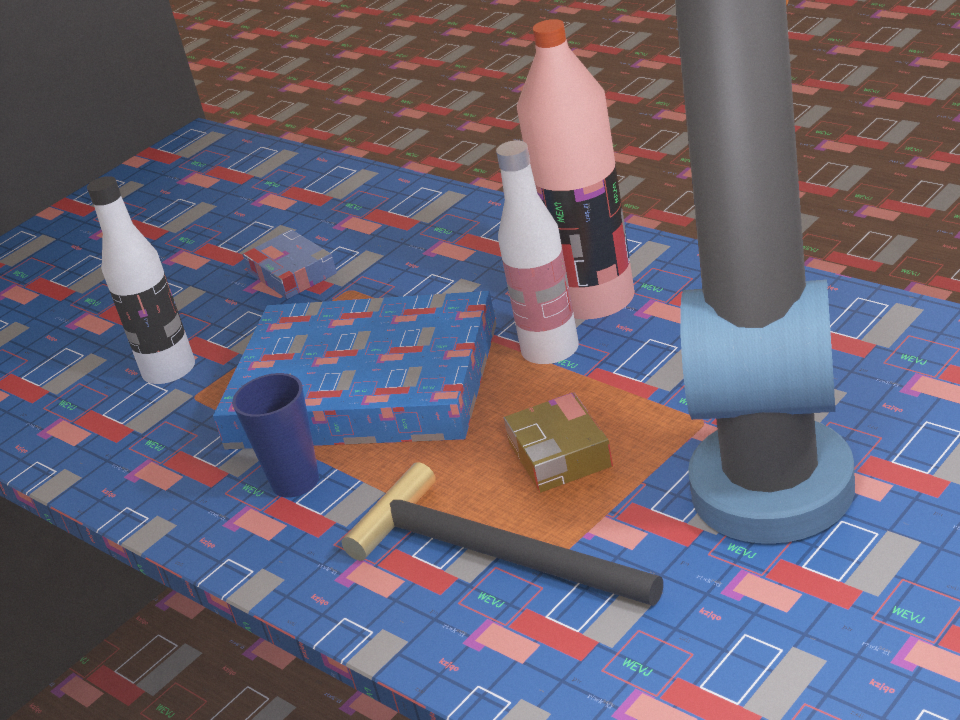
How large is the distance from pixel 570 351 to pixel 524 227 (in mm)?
154

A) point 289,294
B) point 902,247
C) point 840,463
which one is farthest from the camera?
point 902,247

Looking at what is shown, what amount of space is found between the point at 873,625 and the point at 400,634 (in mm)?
382

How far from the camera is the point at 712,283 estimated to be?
1212mm

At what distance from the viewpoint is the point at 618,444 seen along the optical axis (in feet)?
4.697

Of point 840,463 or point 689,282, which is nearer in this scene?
point 840,463

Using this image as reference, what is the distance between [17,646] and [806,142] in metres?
1.892

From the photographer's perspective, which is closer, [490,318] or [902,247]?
[490,318]

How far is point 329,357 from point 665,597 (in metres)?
0.474

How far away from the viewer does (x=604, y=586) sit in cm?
126.0

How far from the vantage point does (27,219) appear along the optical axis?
80.92 inches

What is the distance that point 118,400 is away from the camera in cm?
165.1

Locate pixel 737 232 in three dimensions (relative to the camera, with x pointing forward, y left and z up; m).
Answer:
(1.180, -0.198, 0.098)

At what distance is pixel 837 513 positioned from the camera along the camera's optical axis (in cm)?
128.4

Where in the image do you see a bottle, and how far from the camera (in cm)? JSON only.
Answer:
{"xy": [533, 263], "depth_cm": 149.2}

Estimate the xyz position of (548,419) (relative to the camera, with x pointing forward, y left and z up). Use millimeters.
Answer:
(1429, -64, -55)

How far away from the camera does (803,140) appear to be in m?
3.230

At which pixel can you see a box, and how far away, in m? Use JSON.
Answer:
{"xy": [289, 263], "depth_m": 1.770}

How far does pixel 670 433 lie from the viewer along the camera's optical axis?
4.694 ft
